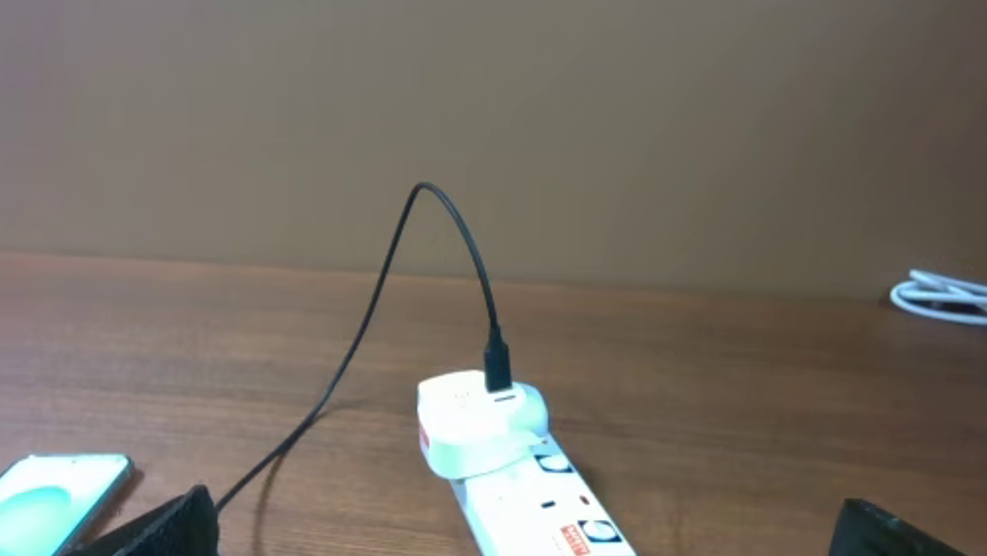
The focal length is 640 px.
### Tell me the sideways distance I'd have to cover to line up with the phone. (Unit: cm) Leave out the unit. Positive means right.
-26.0

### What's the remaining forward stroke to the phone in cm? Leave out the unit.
18.1

